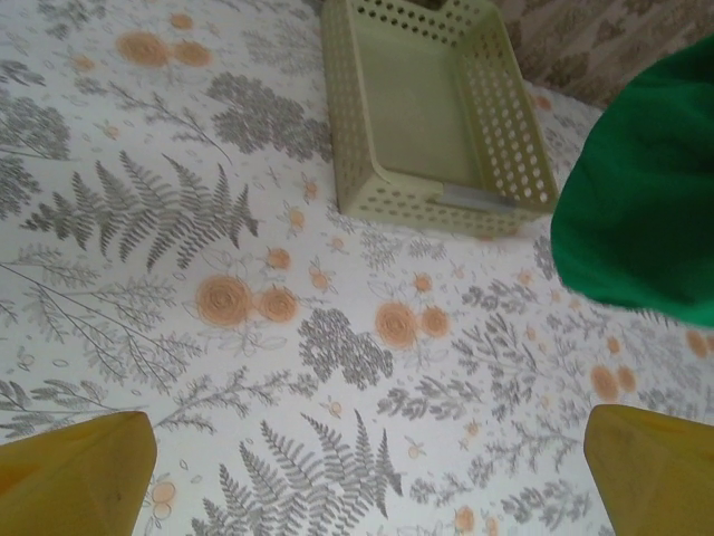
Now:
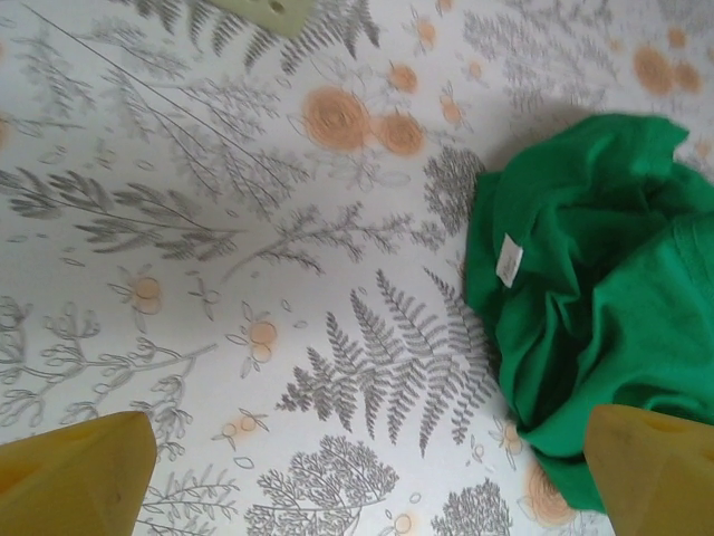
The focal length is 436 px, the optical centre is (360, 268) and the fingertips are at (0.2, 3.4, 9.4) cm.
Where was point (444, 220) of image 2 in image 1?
[316, 370]
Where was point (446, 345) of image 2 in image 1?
[323, 476]
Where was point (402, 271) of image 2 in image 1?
[282, 419]
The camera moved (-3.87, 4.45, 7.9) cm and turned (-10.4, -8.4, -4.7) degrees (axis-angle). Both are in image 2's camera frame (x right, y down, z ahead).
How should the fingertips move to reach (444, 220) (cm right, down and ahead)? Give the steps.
Same point in image 1: (316, 370)
Lens distortion: small
Corrected for the turn = (316, 370) rotated by (10.4, 8.4, 4.7) degrees = (376, 288)
Parallax in x = 376 - 444 = -68 px
Pixels from centre = 376 - 360 = 16 px
Depth = (focal length * move right - pixels from centre * move ahead) / parallax = (436 * (-3.87) - 16 * 7.9) / (-68) = (-1687.32 - 126.4) / (-68) = -1813.72 / (-68) = 26.7 cm
Right of the camera = (x - centre x) * depth / focal length = (444 - 360) * 26.7 / 436 = 5.1 cm
Down from the camera = (y - centre y) * depth / focal length = (220 - 268) * 26.7 / 436 = -2.9 cm
Offset = (right, down, depth) - fingertips = (5.1, -2.9, 26.7) - (0.2, 3.4, 9.4) = (4.9, -6.3, 17.3) cm
If I closed now, would that point be between the fingertips? no
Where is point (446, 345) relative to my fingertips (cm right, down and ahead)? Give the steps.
Same point in image 1: (323, 476)
Lens distortion: small
Corrected for the turn = (323, 476) rotated by (10.4, 8.4, 4.7) degrees = (375, 384)
Parallax in x = 375 - 446 = -71 px
Pixels from centre = 375 - 360 = 15 px
Depth = (focal length * move right - pixels from centre * move ahead) / parallax = (436 * (-3.87) - 15 * 7.9) / (-71) = (-1687.32 - 118.5) / (-71) = -1805.82 / (-71) = 25.4 cm
Right of the camera = (x - centre x) * depth / focal length = (446 - 360) * 25.4 / 436 = 5.0 cm
Down from the camera = (y - centre y) * depth / focal length = (345 - 268) * 25.4 / 436 = 4.5 cm
Offset = (right, down, depth) - fingertips = (5.0, 4.5, 25.4) - (0.2, 3.4, 9.4) = (4.8, 1.1, 16.0) cm
If I closed now, would that point be between the fingertips? no
